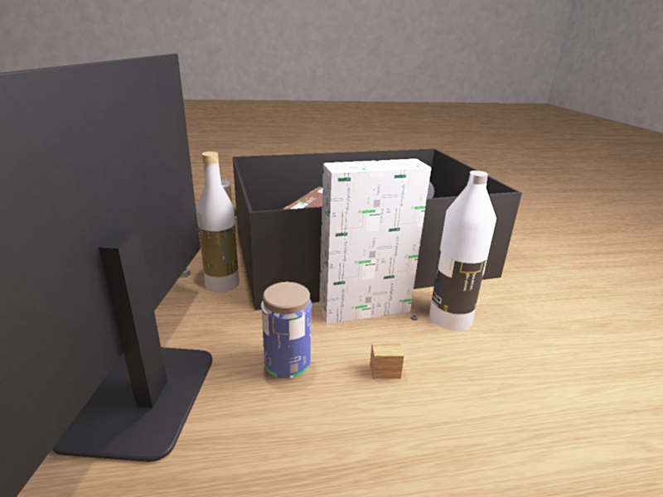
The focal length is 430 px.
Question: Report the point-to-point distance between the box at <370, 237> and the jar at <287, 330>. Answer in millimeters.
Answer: approximately 242 mm

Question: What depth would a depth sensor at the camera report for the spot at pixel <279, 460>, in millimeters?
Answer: approximately 583 mm

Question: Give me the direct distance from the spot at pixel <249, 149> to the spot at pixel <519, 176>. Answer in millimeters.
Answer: approximately 1236 mm

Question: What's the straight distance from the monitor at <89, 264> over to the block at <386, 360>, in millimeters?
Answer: approximately 461 mm

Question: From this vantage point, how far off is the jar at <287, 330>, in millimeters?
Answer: approximately 669 mm

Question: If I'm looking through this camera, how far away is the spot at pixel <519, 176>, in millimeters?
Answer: approximately 1821 mm

